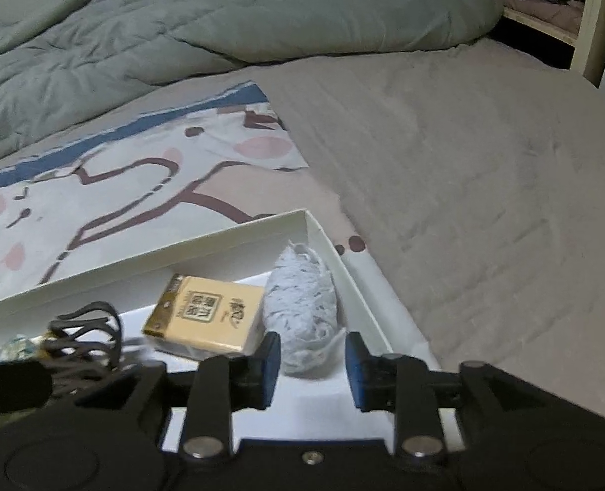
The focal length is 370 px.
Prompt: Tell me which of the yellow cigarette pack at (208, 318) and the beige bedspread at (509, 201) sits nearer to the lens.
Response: The yellow cigarette pack.

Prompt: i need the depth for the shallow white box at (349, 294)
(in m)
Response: About 0.224 m.

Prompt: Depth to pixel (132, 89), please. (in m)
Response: About 0.582 m.

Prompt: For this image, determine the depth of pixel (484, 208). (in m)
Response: About 0.354 m.

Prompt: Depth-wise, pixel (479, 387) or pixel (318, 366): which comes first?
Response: Pixel (479, 387).

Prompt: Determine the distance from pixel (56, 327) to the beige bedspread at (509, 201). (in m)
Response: About 0.432 m.

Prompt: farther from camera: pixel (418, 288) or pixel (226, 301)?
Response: Pixel (418, 288).

